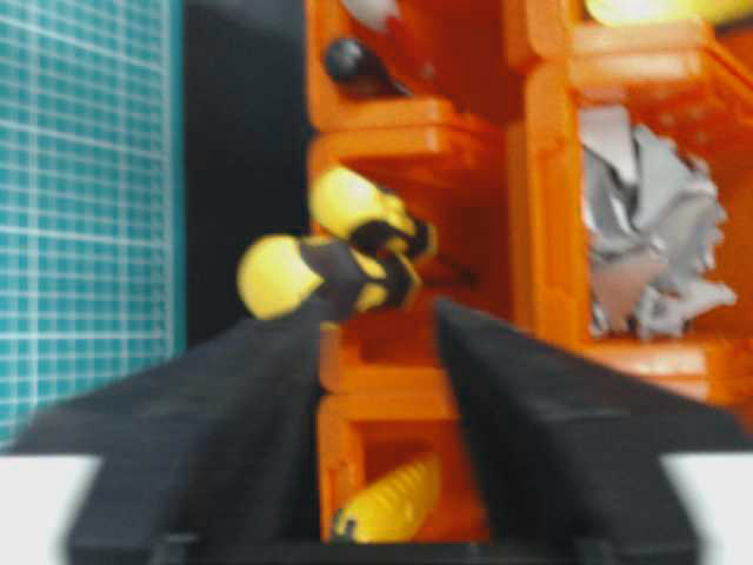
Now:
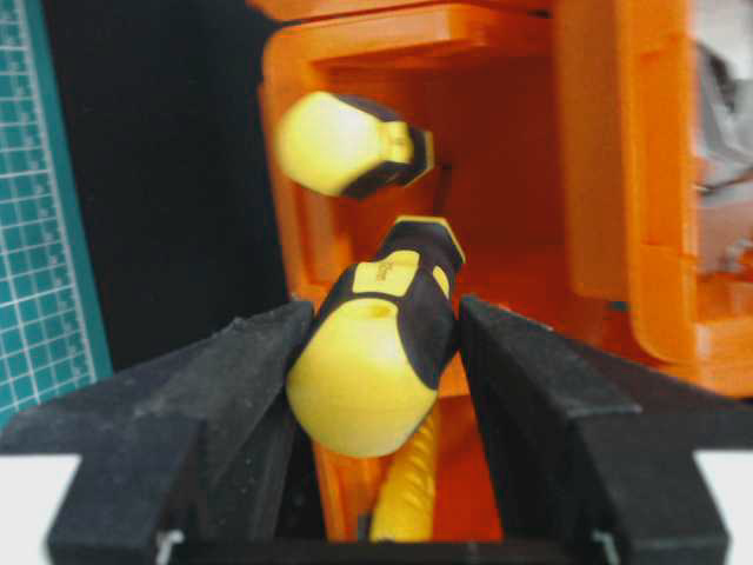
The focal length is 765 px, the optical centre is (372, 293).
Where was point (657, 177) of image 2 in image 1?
[554, 238]
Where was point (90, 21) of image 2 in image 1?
[216, 146]
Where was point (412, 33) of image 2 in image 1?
[412, 145]
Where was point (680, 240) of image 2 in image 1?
[569, 284]
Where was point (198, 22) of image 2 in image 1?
[300, 160]
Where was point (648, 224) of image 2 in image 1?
[549, 272]
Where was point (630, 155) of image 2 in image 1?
[536, 222]
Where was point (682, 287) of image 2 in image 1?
[569, 318]
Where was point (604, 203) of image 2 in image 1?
[527, 262]
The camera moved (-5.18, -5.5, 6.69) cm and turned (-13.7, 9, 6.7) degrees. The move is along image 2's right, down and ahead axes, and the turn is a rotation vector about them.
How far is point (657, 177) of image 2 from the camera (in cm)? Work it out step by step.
Same point in image 1: (554, 238)
Lens distortion: small
Corrected for the turn = (554, 238) rotated by (13.7, -9, -6.7) degrees = (417, 36)
Disparity in x = 417 - 657 = -240 px
Pixels from centre = 417 - 372 = 45 px
Depth = (focal length · move right - pixels from centre · move ahead) / disparity = (765 · (-5.18) - 45 · 6.69) / (-240) = (-3962.7 - 301.05) / (-240) = -4263.75 / (-240) = 17.8 cm
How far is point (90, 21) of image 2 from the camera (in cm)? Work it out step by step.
Same point in image 1: (216, 146)
Lens distortion: small
Corrected for the turn = (216, 146) rotated by (13.7, -9, -6.7) degrees = (37, -40)
Disparity in y = -40 - 21 = -61 px
Pixels from centre = -40 - 293 = -333 px
Depth = (focal length · move down - pixels from centre · move ahead) / disparity = (765 · (-5.5) - (-333) · 6.69) / (-61) = (-4207.5 - (-2227.77)) / (-61) = -1979.73 / (-61) = 32.5 cm
